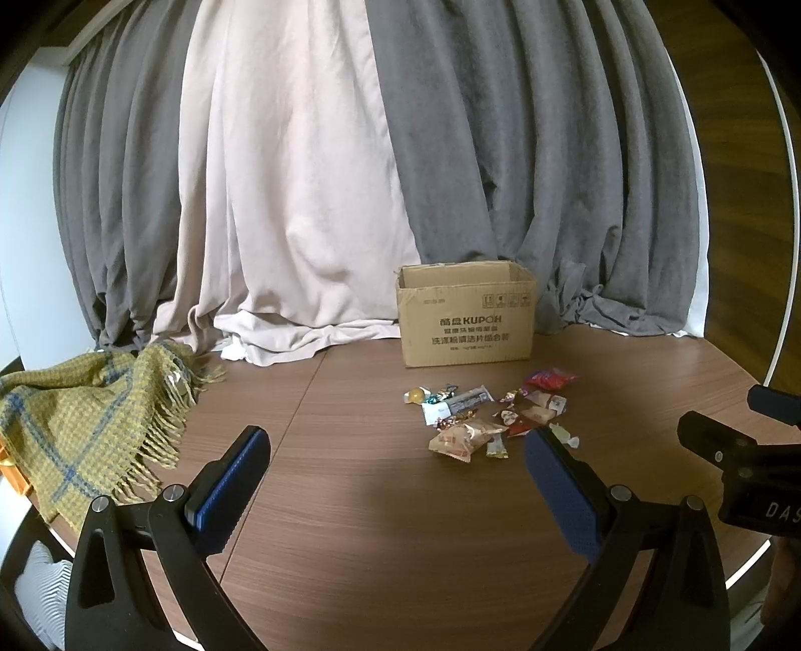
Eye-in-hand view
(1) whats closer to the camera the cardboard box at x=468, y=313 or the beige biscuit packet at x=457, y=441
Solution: the beige biscuit packet
